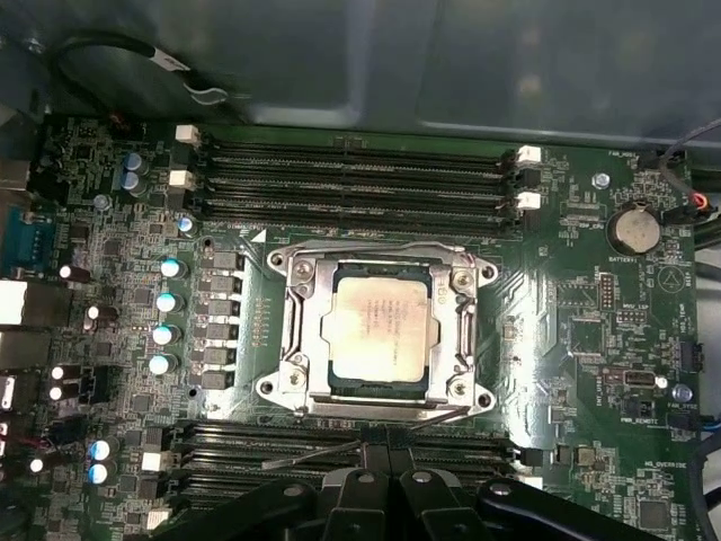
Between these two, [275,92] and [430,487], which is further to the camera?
[275,92]

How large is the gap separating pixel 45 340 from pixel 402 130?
186 mm

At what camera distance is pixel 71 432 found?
0.608 feet

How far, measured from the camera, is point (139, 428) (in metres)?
0.19

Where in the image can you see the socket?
(295, 339)

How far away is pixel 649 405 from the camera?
19.6 centimetres

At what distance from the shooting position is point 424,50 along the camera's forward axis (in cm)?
15.3

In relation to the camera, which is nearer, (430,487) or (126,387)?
(430,487)

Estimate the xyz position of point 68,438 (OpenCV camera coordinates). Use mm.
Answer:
(-121, 68, 183)

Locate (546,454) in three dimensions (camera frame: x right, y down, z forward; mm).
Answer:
(82, 78, 194)

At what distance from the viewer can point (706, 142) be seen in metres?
0.20

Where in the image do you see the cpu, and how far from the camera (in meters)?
(377, 329), 0.191 meters

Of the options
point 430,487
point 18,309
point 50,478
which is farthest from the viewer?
point 50,478

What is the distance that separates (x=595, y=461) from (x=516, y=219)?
11.2 cm

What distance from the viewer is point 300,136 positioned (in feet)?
0.69

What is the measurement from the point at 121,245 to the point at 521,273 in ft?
0.60

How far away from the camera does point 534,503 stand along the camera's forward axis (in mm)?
102

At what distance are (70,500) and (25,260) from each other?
0.346 feet

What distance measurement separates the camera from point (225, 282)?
7.67 inches
